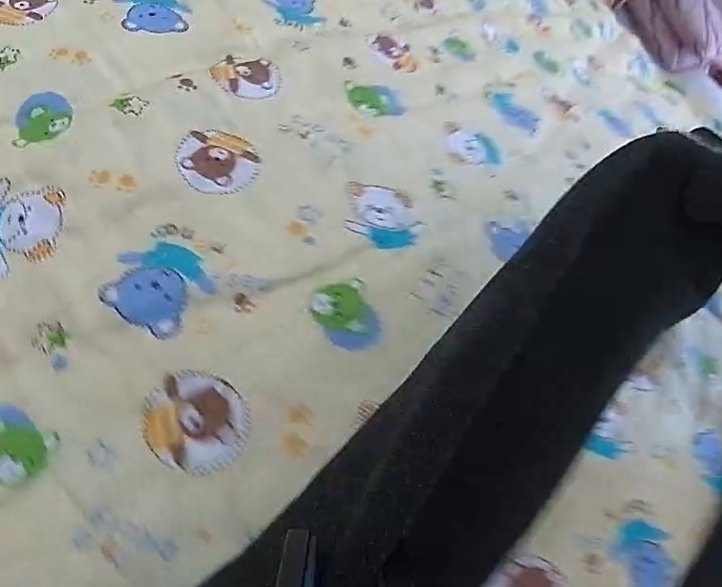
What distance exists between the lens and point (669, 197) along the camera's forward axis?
0.22 meters

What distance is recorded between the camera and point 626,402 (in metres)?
0.23

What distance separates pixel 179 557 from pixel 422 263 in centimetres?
13.7

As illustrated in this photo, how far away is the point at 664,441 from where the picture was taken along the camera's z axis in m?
0.22

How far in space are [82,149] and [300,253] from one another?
88mm

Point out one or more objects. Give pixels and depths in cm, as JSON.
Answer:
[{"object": "yellow bear-print bedspread", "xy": [25, 188], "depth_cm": 17.6}]

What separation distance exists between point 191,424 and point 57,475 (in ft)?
0.14

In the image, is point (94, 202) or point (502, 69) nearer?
point (94, 202)

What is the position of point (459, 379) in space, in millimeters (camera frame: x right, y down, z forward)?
(27, 23, 155)

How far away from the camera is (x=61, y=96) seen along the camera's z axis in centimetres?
19.6

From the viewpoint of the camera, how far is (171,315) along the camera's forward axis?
0.582 ft

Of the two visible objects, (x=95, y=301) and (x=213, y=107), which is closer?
(x=95, y=301)

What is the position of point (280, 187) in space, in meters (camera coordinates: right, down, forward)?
(-0.030, -0.040, 0.217)

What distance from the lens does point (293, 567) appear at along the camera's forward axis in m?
0.09

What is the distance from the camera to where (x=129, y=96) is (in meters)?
0.21

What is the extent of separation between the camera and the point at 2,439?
141mm

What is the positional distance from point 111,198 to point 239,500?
0.11m

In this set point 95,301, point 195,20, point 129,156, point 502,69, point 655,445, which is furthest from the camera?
point 502,69
